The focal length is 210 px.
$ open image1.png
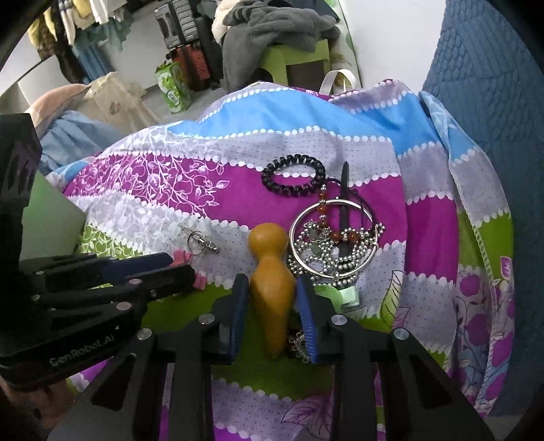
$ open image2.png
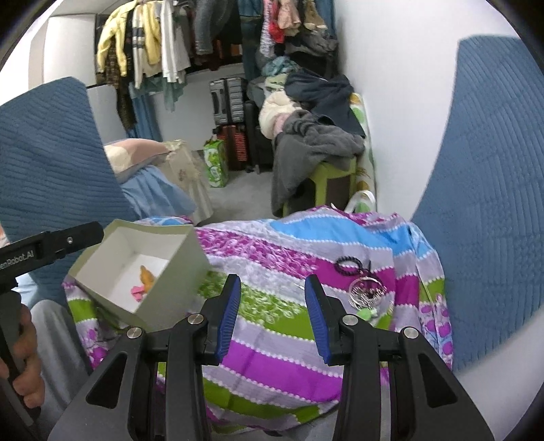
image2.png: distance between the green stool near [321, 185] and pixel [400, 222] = 41 centimeters.
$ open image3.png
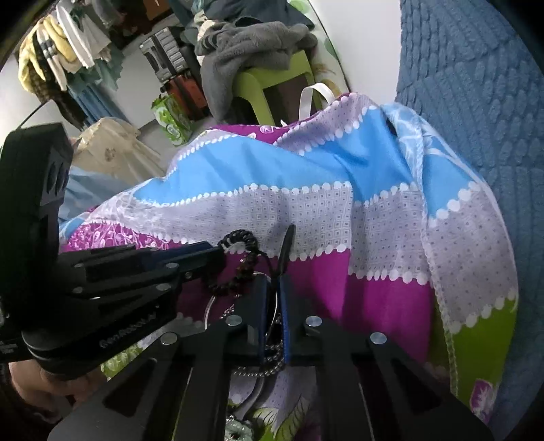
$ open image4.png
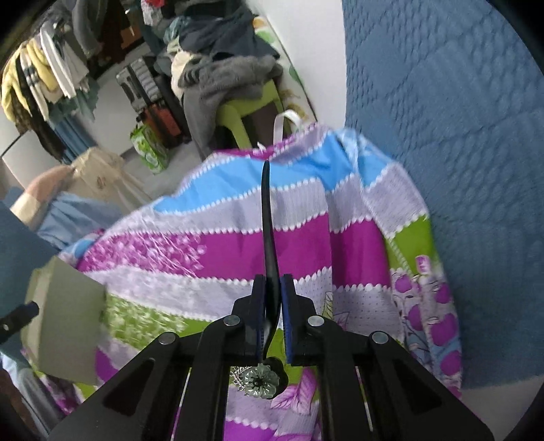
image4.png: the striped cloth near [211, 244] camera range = 26 centimeters.
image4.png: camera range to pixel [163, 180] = 126 centimeters.
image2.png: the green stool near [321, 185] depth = 77 centimeters.
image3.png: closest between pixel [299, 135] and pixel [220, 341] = Pixel [220, 341].
